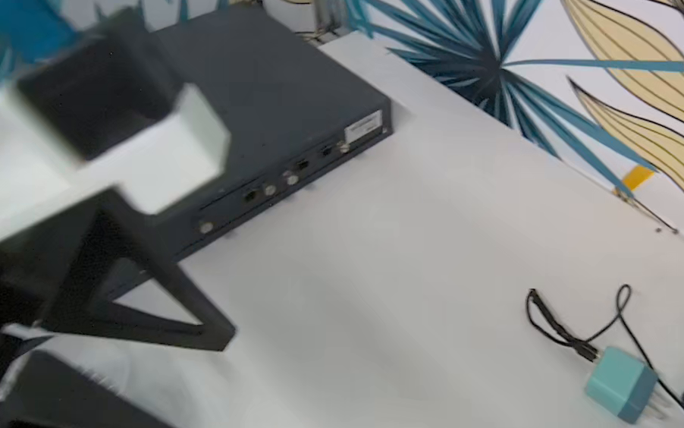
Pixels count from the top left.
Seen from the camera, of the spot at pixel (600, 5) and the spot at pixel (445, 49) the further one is the spot at pixel (445, 49).
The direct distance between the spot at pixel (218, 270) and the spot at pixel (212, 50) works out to 29 centimetres.
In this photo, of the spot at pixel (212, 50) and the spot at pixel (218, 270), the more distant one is the spot at pixel (212, 50).
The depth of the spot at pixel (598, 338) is 41 centimetres.
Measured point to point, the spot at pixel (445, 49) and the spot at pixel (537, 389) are 44 centimetres apart.
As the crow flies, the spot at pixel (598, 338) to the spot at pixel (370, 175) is 29 centimetres.
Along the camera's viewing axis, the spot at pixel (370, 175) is 58 centimetres out.
